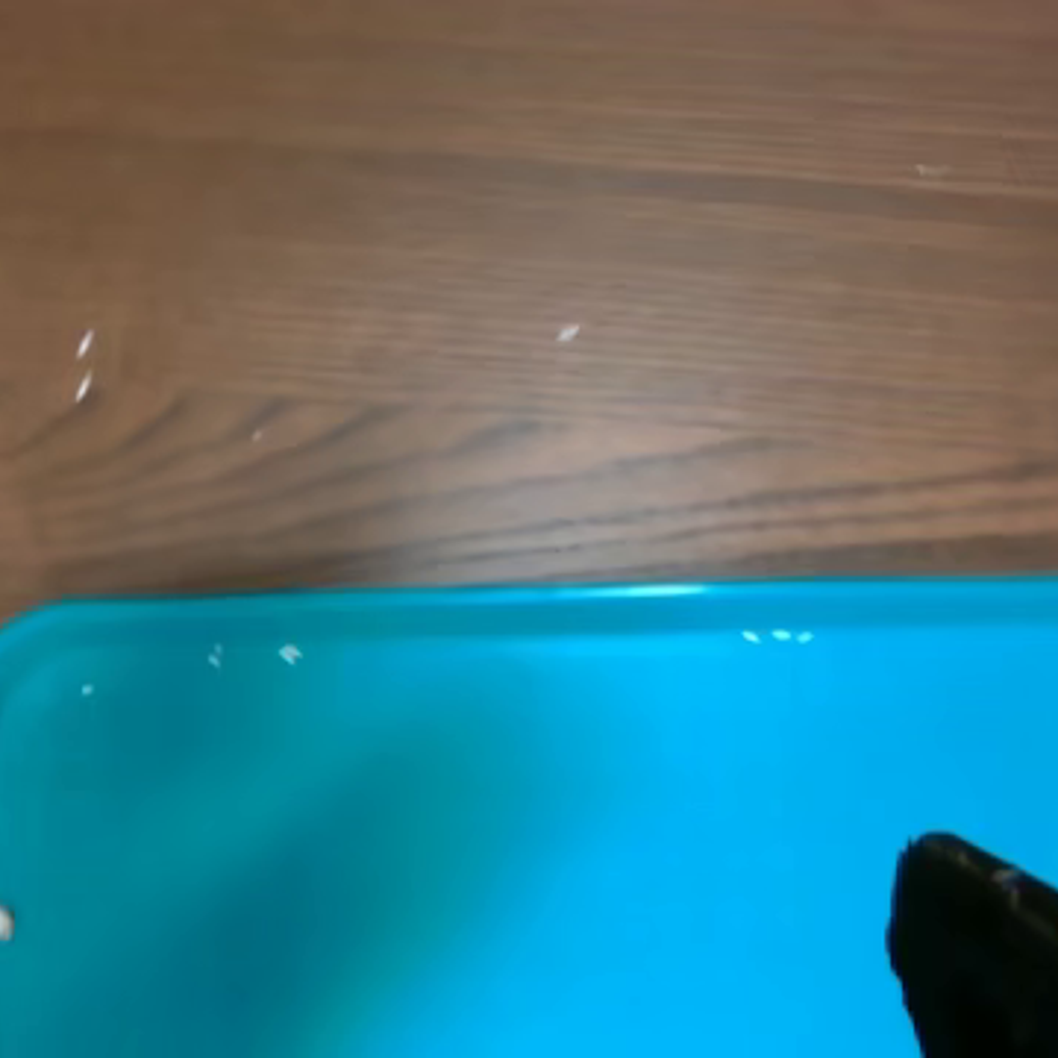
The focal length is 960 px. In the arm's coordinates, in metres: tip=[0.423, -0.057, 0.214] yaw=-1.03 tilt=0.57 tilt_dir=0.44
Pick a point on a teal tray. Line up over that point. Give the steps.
Teal tray: at (468, 821)
Spot straight below the gripper: (393, 708)
Gap right in the image ≈ 0.024 m
Gap up in the image ≈ -0.036 m
Image right, in the arm's axes = (cos(yaw), sin(yaw)) = (cos(-1.03), sin(-1.03)) = (0.515, -0.857)
Image up, in the arm's axes = (-sin(yaw), cos(yaw)) = (0.857, 0.515)
Move = gap right * image right + gap up * image up = 0.024 * (0.515, -0.857) + (-0.036) * (0.857, 0.515) = (-0.018, -0.039) m
New position = tip + move = (0.423, -0.057) + (-0.018, -0.039) = (0.405, -0.096) m
Length of the move = sqrt((-0.018)^2 + (-0.039)^2) = 0.043 m
Already lined up (within 0.02 m)? 0.043 >= 0.02, so no
